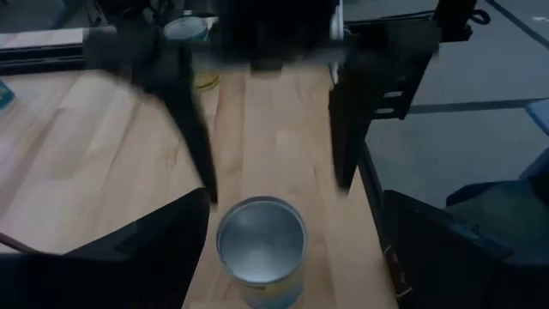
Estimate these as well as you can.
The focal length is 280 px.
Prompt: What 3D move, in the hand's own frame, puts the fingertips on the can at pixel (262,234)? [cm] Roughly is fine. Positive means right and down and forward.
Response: [-2, 7, 8]

